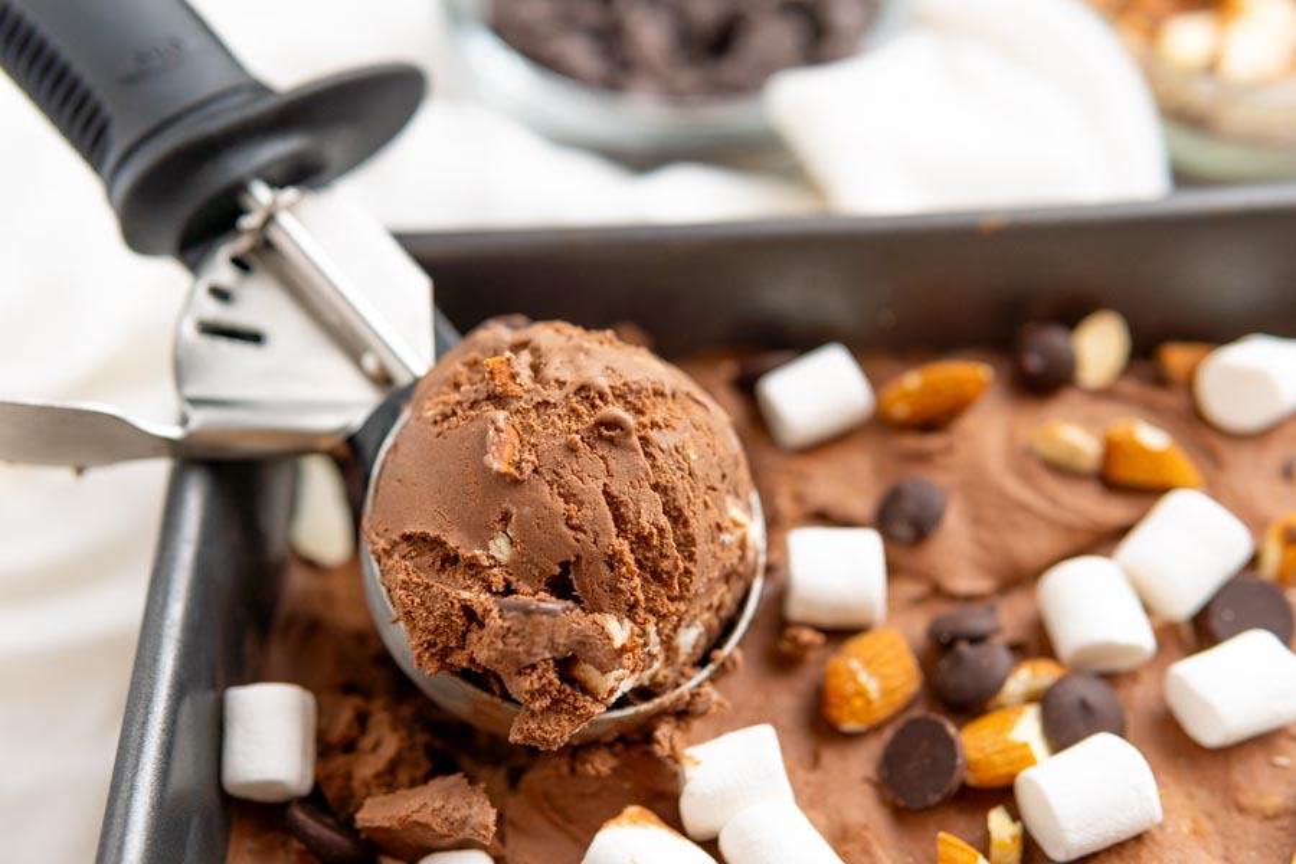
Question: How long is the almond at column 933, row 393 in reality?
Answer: 0.7 inches

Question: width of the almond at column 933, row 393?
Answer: 0.4 inches

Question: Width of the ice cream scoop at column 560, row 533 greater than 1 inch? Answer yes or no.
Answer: yes

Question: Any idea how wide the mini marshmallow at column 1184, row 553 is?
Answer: 0.6 inches

